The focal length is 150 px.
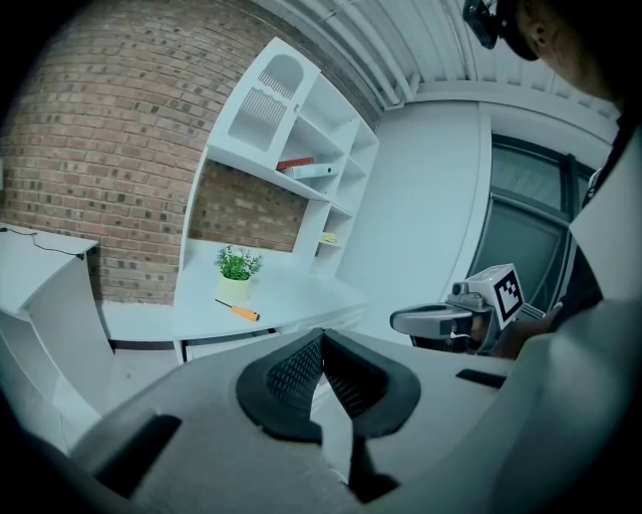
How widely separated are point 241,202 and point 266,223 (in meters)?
0.222

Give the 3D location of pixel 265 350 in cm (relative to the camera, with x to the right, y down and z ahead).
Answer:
(-2.9, 5.0, 6.9)

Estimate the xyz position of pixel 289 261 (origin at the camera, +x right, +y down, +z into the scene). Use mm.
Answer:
(-230, 55, 1107)

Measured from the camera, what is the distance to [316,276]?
3.482ft

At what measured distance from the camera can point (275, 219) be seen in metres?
1.040

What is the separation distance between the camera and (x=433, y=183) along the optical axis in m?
0.979

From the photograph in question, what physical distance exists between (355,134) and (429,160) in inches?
27.76

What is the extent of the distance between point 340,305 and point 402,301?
631mm

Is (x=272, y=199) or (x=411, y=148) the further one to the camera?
(x=411, y=148)

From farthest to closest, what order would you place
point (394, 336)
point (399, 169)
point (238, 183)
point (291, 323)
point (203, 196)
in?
1. point (399, 169)
2. point (394, 336)
3. point (238, 183)
4. point (203, 196)
5. point (291, 323)

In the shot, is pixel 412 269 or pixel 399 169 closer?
pixel 412 269

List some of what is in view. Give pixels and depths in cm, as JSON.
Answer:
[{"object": "screwdriver", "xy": [239, 311], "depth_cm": 43.2}]

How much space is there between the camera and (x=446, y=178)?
0.907 m

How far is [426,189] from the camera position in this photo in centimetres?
101.5

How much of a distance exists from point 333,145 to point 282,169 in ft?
1.174

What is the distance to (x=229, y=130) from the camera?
0.430 meters

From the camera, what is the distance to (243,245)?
37.28 inches

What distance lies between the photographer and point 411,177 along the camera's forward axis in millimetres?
1101
